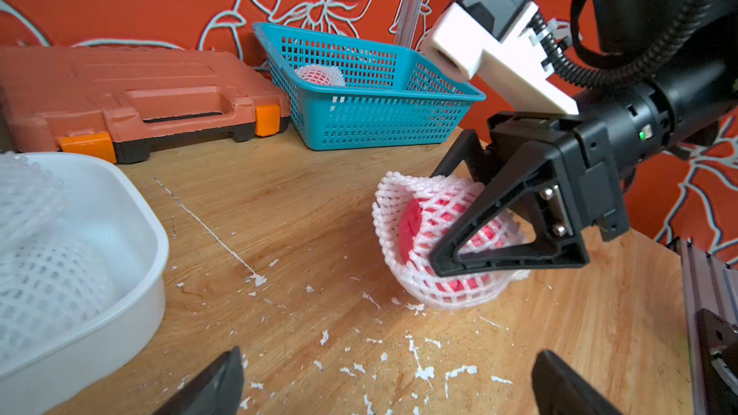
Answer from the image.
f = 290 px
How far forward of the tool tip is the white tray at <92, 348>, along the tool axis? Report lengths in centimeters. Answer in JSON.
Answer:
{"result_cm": 4.0}
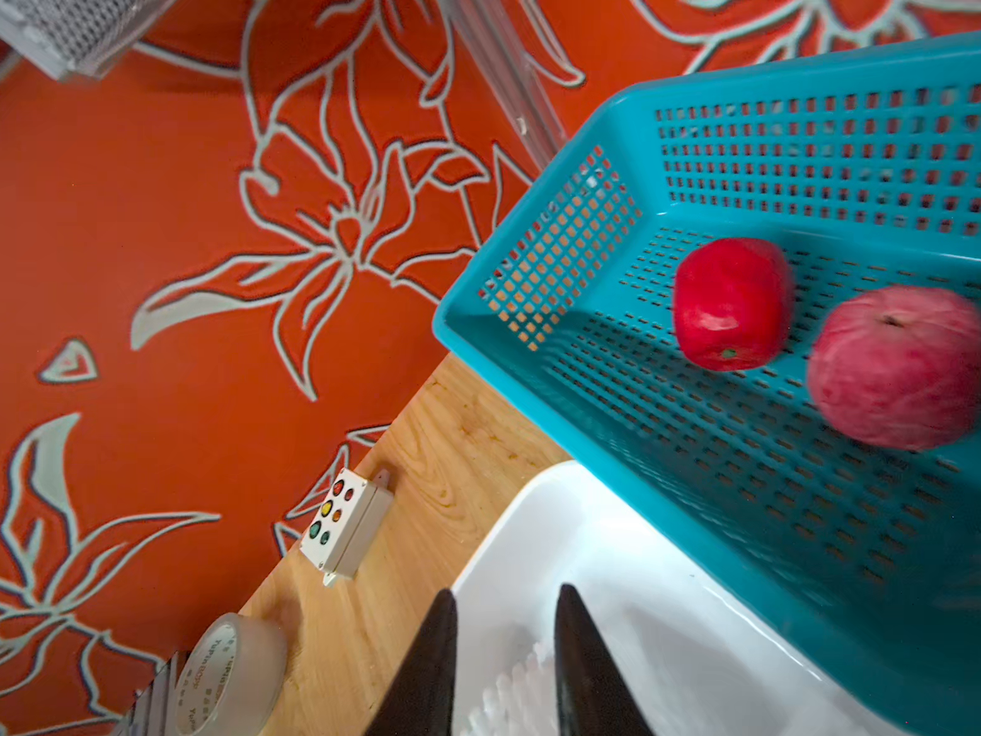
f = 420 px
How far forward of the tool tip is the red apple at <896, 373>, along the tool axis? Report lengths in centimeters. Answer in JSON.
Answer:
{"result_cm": 10.2}
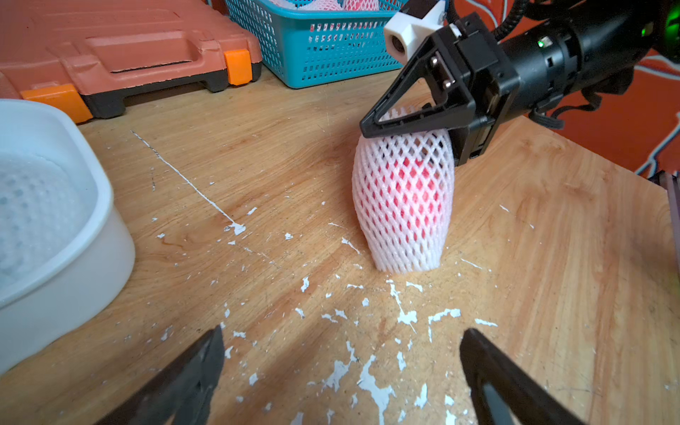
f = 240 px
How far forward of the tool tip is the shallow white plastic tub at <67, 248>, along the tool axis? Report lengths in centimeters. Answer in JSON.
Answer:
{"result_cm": 2.8}
